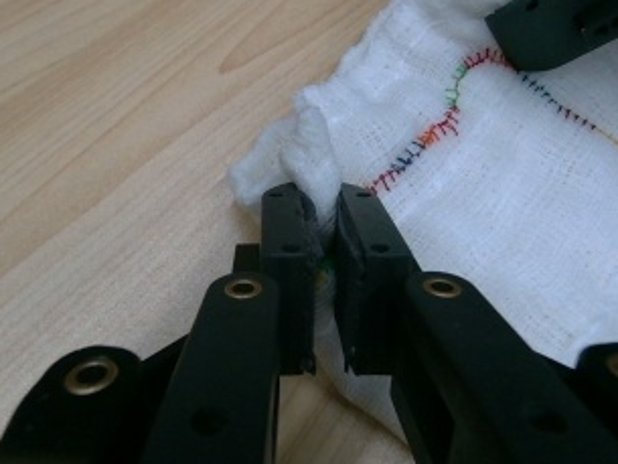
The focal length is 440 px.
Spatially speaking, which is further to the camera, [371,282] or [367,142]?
[367,142]

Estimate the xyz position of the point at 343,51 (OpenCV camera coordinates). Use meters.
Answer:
(0.011, -0.061, 0.148)

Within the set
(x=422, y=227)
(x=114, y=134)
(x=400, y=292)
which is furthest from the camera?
(x=114, y=134)

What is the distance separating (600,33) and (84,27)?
0.508 feet

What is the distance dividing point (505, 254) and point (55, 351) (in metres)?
0.108

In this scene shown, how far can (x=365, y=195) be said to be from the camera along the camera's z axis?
0.316 feet

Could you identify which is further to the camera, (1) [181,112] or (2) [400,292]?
(1) [181,112]

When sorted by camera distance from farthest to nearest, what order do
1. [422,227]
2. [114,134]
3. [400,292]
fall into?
[114,134] > [422,227] > [400,292]

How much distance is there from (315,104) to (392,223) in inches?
1.66

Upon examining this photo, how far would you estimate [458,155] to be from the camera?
0.114m

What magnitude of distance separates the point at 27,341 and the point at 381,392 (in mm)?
84

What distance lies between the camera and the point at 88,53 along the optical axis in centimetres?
14.0

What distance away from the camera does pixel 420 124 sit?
115mm

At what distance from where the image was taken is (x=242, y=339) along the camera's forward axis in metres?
0.061

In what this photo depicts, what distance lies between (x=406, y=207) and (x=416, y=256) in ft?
0.041

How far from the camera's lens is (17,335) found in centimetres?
10.2

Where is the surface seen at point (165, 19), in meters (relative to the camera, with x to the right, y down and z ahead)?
(-0.050, -0.073, 0.149)

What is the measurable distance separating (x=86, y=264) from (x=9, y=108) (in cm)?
6.0

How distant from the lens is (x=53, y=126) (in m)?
0.127

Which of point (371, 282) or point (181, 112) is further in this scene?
point (181, 112)

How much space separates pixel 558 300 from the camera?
101mm

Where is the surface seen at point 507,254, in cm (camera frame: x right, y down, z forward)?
(4.6, 0.5, 10.4)

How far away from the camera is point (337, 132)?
11.1 cm
